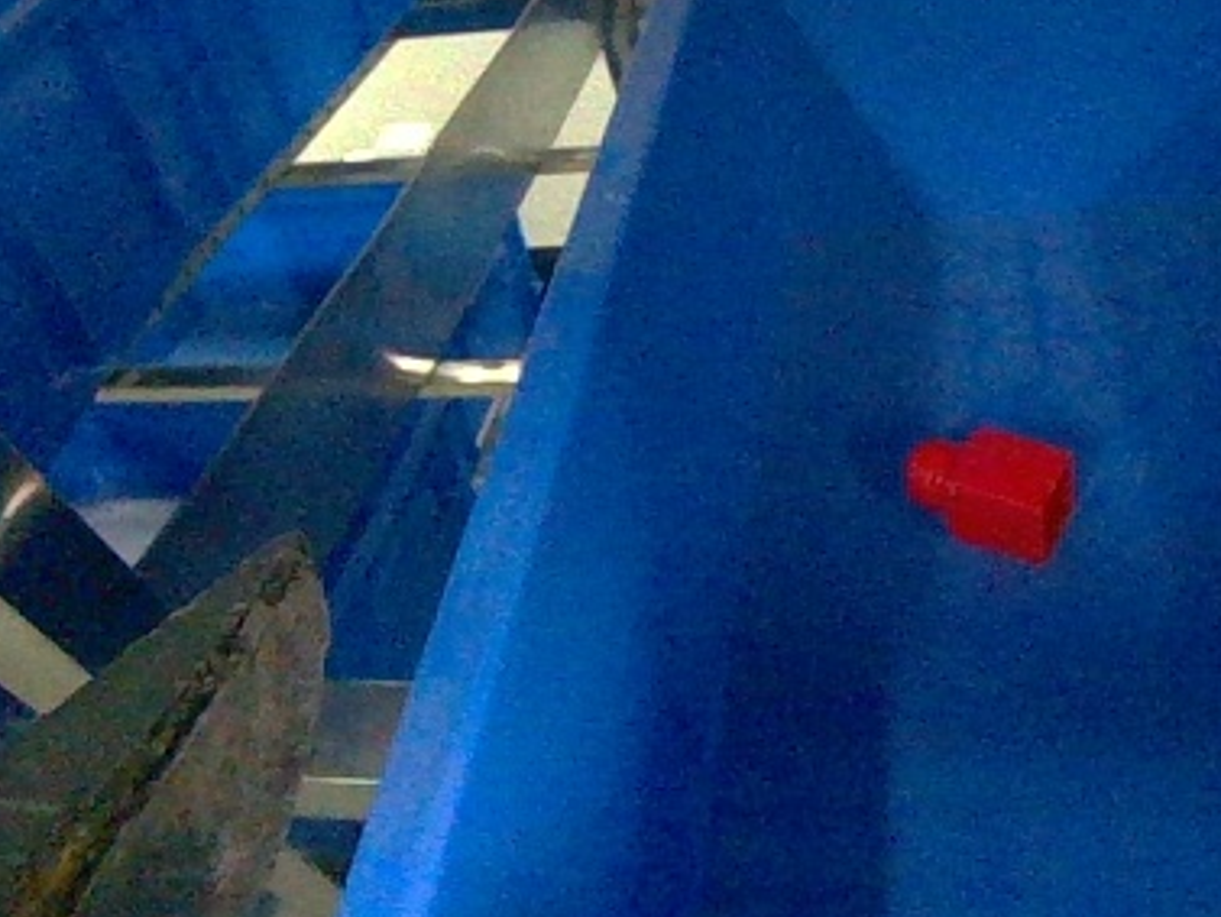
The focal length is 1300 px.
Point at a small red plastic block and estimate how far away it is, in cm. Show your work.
Location: (999, 484)
Edge pixels: (908, 460), (1071, 515)
Size in the image = √((1071 − 908)² + (515 − 460)²) = 172 px
True size ≈ 6.1 cm
Distance = focal length × true size ÷ size in the image = 1300 × 6.1 ÷ 172 = 46.1 cm
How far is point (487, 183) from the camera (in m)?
0.778
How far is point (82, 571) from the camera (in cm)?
40.8
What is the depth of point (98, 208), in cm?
64.3
